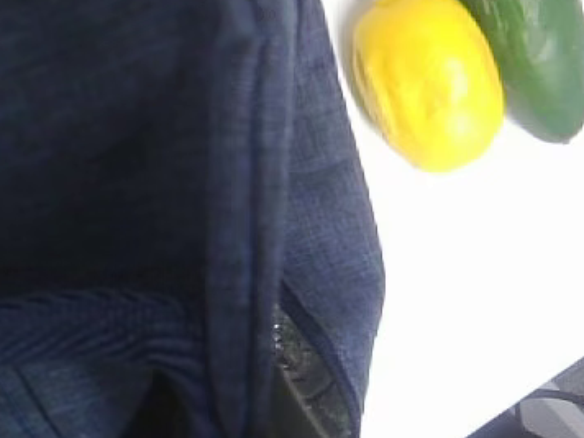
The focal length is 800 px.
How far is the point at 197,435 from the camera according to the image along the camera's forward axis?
0.318 feet

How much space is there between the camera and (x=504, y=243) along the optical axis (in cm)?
35.5

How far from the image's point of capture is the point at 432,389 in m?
0.354

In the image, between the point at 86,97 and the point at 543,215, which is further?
the point at 543,215

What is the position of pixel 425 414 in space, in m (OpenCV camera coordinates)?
(0.056, 0.083, 0.354)

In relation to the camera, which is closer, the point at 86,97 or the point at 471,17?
the point at 86,97

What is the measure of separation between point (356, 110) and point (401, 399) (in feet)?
0.404

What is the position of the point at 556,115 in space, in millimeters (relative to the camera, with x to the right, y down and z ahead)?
(100, -39, 321)

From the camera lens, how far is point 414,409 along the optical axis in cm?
35.2

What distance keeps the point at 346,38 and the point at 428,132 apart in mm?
49

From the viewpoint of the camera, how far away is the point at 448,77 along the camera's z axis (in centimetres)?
29.7

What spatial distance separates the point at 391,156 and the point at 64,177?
0.190m

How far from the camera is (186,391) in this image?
0.355ft

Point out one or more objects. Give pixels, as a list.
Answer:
- lunch bag (232, 386)

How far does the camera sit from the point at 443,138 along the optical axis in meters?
0.306

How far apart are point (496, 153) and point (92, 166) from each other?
0.732ft

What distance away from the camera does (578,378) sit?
56.96 inches

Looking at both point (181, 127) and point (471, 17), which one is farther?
point (471, 17)
